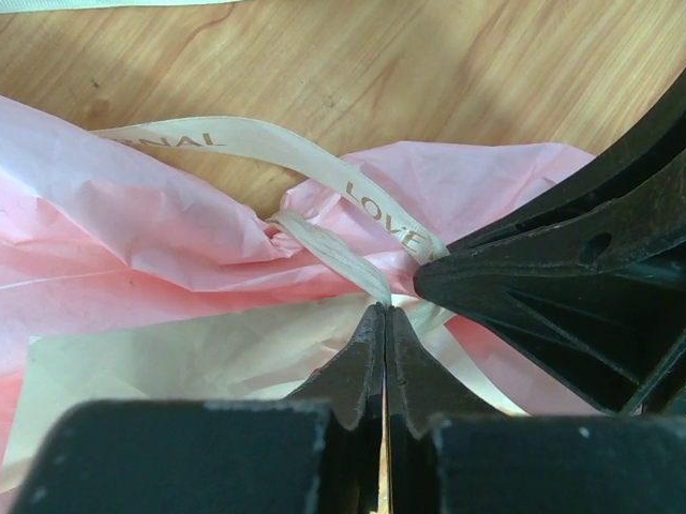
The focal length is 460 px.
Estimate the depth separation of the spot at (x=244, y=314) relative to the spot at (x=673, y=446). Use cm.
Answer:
13.5
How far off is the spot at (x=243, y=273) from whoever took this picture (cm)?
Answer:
16.6
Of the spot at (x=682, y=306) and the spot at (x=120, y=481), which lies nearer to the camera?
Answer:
spot at (x=120, y=481)
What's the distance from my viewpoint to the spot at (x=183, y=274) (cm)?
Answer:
15.6
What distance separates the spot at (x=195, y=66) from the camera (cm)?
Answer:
18.4
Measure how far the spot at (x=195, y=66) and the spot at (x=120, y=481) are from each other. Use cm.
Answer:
18.1
